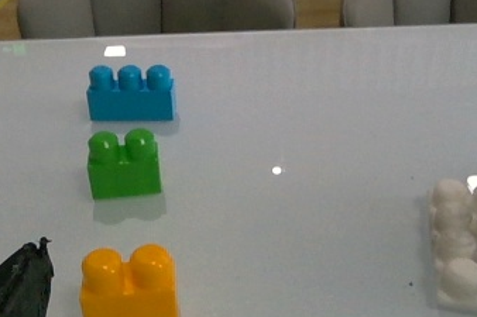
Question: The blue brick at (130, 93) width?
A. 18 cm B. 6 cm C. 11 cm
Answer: B

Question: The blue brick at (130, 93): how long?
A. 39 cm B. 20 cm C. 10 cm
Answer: C

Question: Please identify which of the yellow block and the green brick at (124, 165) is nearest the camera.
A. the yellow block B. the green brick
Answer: A

